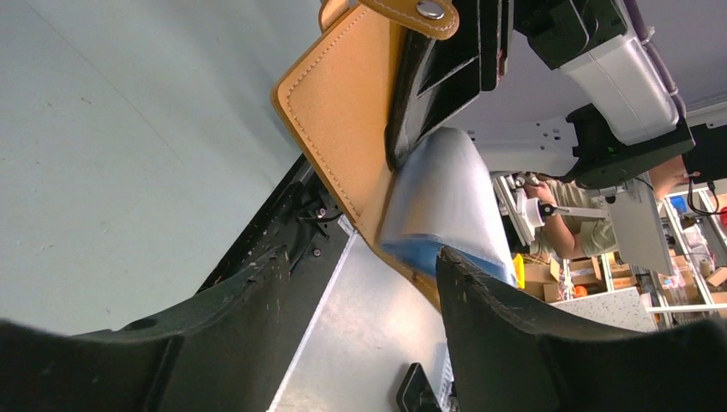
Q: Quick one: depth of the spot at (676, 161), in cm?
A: About 78.7cm
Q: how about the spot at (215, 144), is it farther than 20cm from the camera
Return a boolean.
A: True
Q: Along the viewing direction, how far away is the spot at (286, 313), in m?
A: About 0.429m
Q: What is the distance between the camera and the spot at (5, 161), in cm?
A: About 26.3cm
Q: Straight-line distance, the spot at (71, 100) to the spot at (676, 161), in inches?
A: About 40.8in
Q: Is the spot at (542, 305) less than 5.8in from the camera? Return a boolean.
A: True
